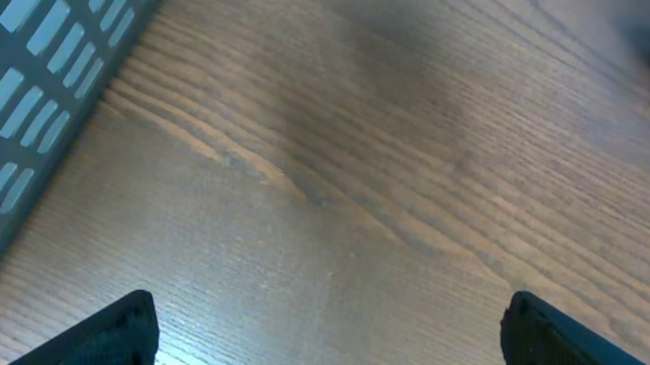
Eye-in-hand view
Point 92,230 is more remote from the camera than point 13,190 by 5.8 cm.
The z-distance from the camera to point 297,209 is 31.1 cm.
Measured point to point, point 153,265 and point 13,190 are 9.4 cm apart.
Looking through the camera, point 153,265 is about 29.2 cm away.
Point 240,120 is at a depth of 31.5 cm.
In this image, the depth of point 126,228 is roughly 29.3 cm.
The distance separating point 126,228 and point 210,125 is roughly 8.8 cm.
